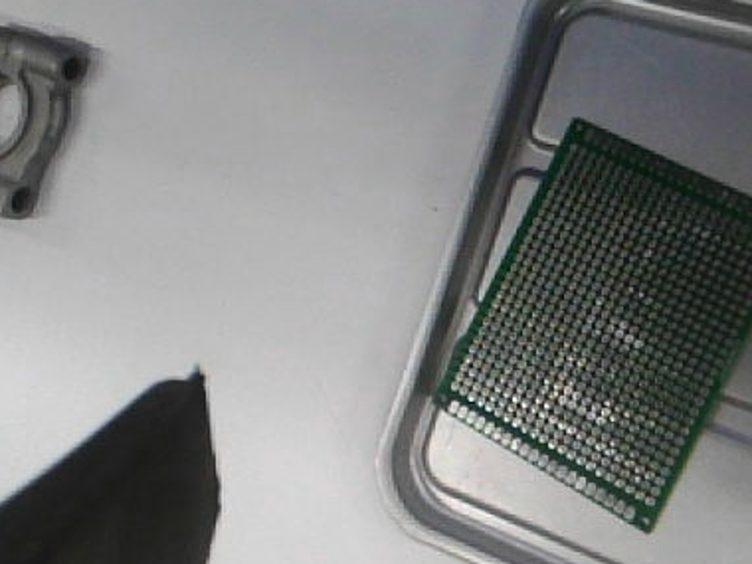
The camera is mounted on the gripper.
Prompt: How far apart are the jaw tips and the tray @ (683,8)? Use inches. Answer in JSON.
Response: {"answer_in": 5.3}

